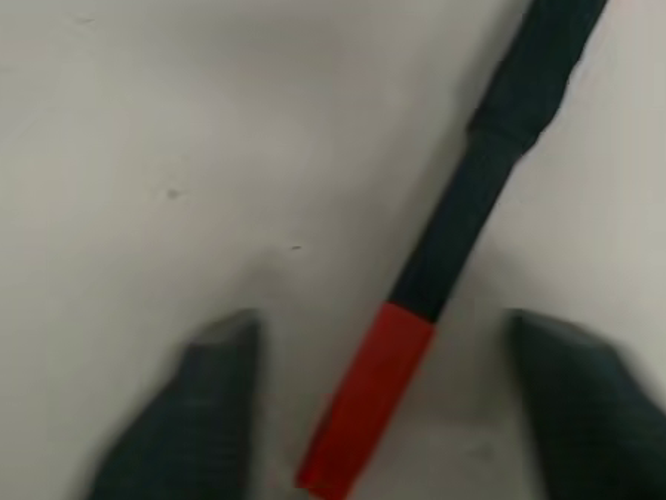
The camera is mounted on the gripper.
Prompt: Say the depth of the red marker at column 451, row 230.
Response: 10.5cm

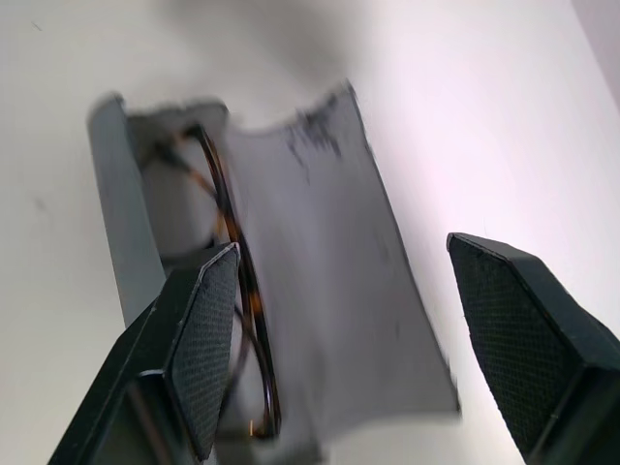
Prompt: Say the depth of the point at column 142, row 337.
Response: 6.3cm

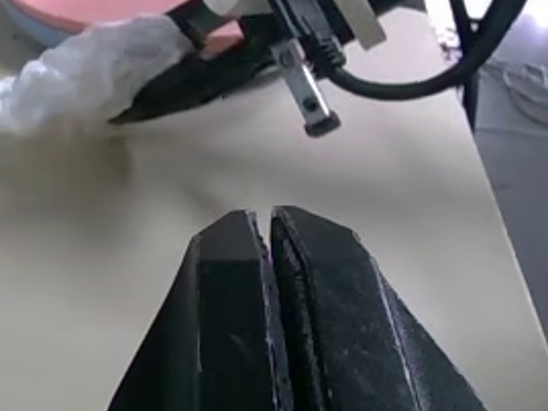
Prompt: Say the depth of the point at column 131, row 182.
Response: 32.4cm

